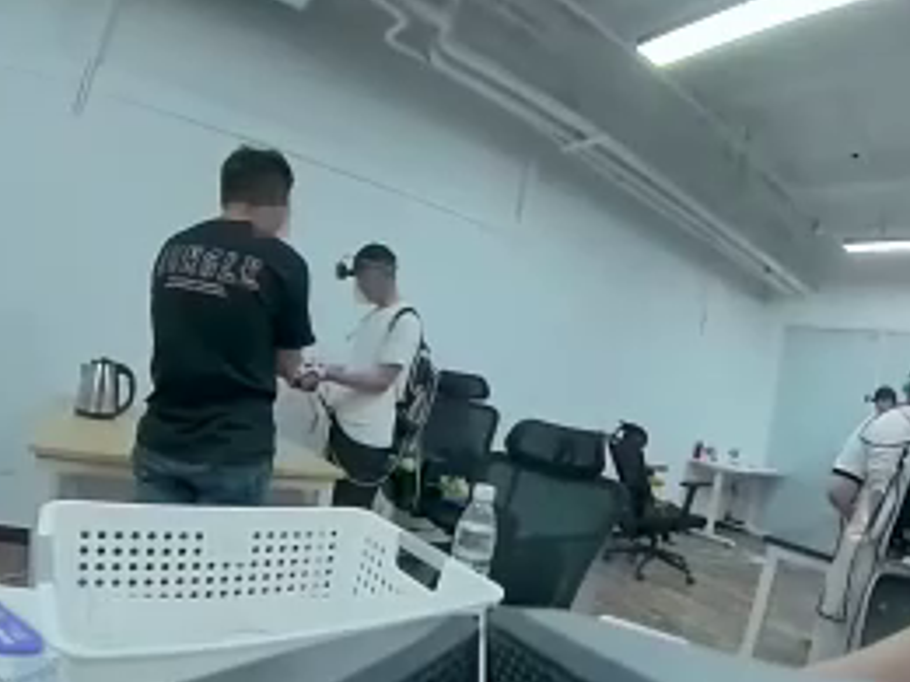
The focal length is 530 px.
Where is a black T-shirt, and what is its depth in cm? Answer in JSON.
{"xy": [229, 292], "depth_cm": 125.3}
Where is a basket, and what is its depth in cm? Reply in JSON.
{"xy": [159, 596], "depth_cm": 46.0}
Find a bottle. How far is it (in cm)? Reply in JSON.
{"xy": [477, 526], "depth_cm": 82.1}
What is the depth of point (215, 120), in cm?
238.9
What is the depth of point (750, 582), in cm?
349.3
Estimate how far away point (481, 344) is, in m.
3.42
